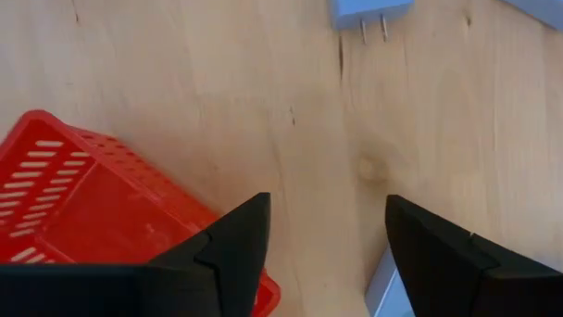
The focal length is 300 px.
Question: Which direction would be a mistaken instruction for sliding from the blue plug adapter at column 365, row 3 over to the blue plug block at column 558, row 3 in this image, left or right?
Answer: left

Question: With a barrier placed midway between the blue plug adapter at column 365, row 3 and the blue plug block at column 558, row 3, which side of it in the image, left or right, would the arm reach to grab the blue plug block at column 558, row 3?
Answer: right

